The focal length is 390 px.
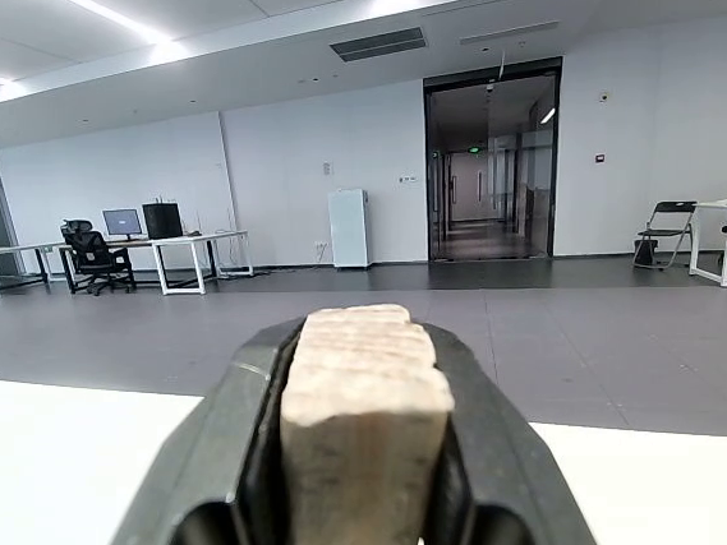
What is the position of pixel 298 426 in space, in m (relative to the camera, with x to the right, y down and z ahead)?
(-0.010, 0.023, 0.057)

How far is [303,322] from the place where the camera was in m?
0.084

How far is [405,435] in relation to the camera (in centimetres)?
5.8

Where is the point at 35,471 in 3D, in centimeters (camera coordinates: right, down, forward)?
(-32.3, 19.6, 36.2)

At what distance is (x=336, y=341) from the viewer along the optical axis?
74mm

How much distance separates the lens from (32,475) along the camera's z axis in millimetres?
356

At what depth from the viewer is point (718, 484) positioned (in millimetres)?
290

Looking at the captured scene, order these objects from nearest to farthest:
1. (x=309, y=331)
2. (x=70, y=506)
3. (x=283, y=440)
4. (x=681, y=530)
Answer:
(x=283, y=440)
(x=309, y=331)
(x=681, y=530)
(x=70, y=506)

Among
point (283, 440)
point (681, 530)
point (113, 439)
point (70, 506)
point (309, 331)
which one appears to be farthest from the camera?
point (113, 439)

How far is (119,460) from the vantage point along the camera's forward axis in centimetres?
37.2

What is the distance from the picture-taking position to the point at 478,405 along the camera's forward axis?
0.061m

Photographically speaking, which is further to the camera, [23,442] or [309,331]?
[23,442]

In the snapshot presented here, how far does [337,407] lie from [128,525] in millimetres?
32

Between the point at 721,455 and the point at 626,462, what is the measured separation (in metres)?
0.082

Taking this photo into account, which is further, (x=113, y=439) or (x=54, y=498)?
(x=113, y=439)

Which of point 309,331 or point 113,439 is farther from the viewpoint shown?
point 113,439

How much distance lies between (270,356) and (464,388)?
35 mm

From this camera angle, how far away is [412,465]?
0.193ft

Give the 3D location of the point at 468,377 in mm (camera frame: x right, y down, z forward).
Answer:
(18, 18, 66)

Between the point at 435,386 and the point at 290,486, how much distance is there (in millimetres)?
28

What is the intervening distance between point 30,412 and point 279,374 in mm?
605

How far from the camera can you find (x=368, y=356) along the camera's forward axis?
6.9 cm

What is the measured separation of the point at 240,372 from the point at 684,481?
0.390 metres
